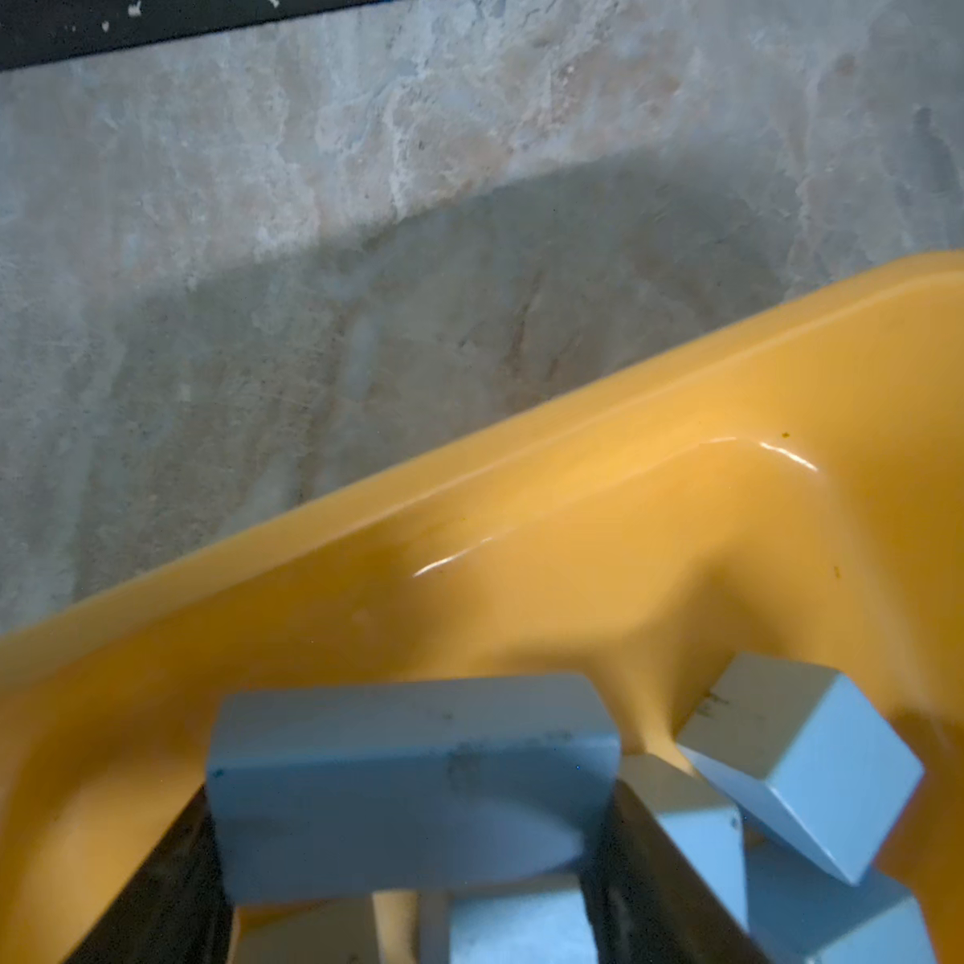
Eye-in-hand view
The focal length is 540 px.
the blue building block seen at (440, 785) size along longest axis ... 0.061 m
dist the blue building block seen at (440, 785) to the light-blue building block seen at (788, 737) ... 0.088 m
